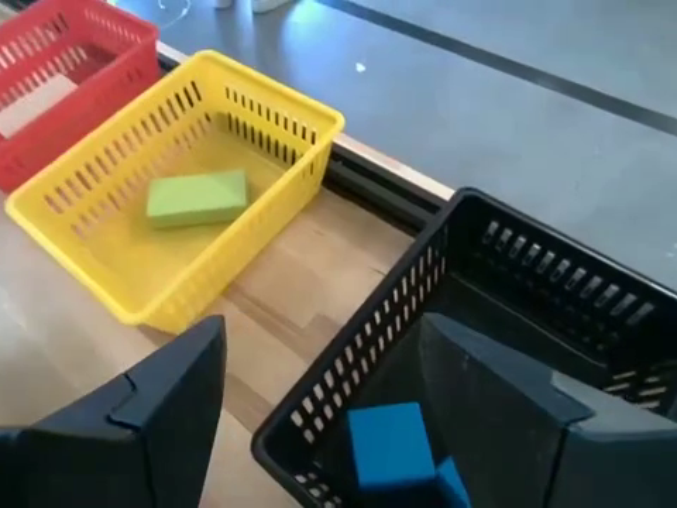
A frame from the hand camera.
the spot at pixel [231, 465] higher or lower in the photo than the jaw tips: lower
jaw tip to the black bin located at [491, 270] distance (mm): 156
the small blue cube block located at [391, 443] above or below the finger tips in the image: below
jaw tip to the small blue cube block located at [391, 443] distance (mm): 99
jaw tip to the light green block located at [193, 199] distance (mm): 186
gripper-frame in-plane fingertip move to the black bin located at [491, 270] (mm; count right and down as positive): 95, 33
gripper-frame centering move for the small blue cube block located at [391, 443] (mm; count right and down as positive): 33, 79
